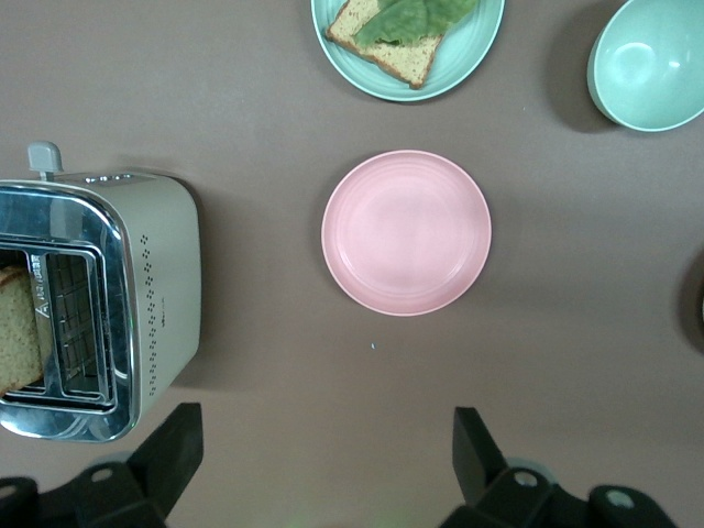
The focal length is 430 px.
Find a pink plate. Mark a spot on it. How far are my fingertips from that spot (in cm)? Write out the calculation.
Where the fingertips would meet: at (328, 429), depth ≈ 16.4 cm
Pink plate: at (407, 222), depth ≈ 52.1 cm
Ahead = object depth - fingertip depth = 52.1 - 16.4 = 35.7 cm
Right of the fingertips ≈ 7.4 cm
Down from the fingertips ≈ -11.8 cm
Distance = √(ahead² + right² + down²) = √(35.7² + 7.4² + (-11.8)²) = 38.3 cm
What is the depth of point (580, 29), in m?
0.457
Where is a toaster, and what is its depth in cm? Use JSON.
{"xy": [106, 242], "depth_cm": 35.5}
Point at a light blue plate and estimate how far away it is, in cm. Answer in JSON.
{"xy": [463, 48], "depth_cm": 45.9}
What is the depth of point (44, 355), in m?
0.391
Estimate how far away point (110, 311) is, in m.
0.373
